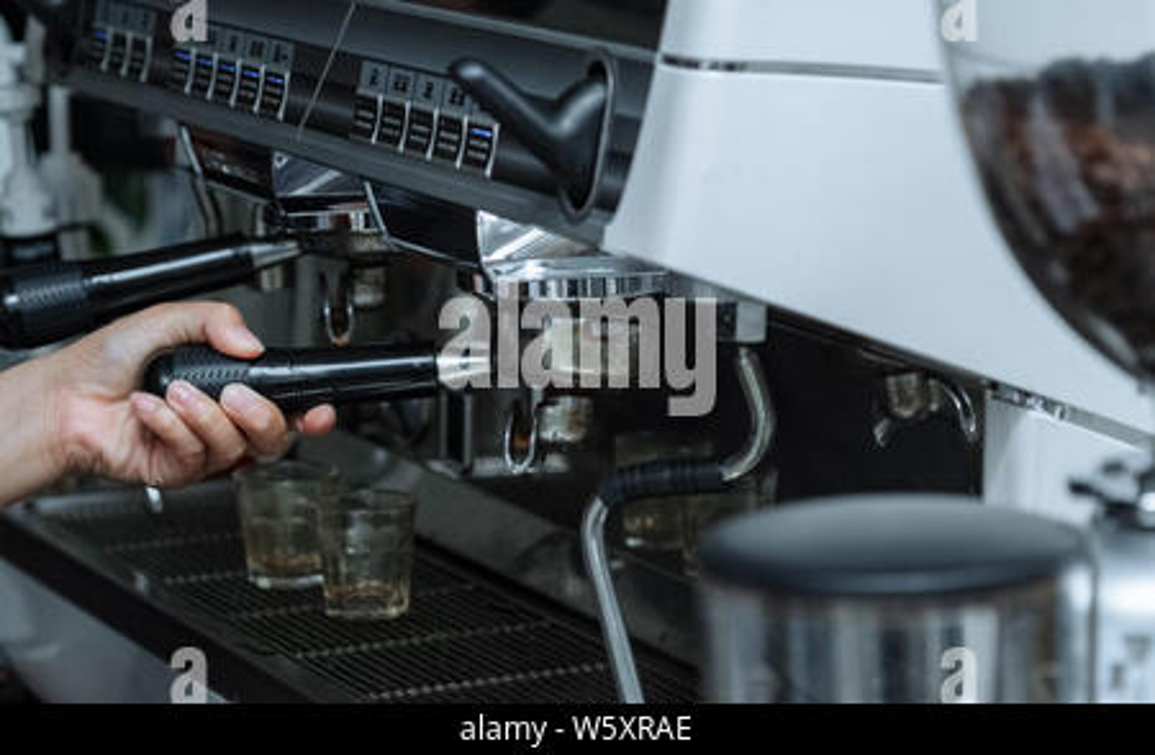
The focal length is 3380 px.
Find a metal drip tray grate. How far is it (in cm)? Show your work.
Pixel: (370, 656)
Edge pixels: (52, 527), (694, 697)
Span in pixels = √((694 − 52)² + (697 − 527)²) = 664 px
Actual span ≈ 32.1 cm
Distance = focal length × actual span ÷ span in pixels = 3380 × 32.1 ÷ 664 = 163.4 cm
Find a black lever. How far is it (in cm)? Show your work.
Pixel: (314, 373)
Edge pixels: (145, 373), (486, 368)
Span in pixels = √((486 − 145)² + (373 − 368)²) = 341 px
Actual span ≈ 13.8 cm
Distance = focal length × actual span ÷ span in pixels = 3380 × 13.8 ÷ 341 = 136.8 cm
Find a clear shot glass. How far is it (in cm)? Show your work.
Pixel: (283, 522)
Edge pixels: (278, 589), (286, 463)
Span in pixels = √((286 − 278)² + (589 − 463)²) = 126 px
Actual span ≈ 6.4 cm
Distance = focal length × actual span ÷ span in pixels = 3380 × 6.4 ÷ 126 = 171.7 cm
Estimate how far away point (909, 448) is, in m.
1.436
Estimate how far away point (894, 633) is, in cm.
95.5
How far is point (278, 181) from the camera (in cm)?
150.9
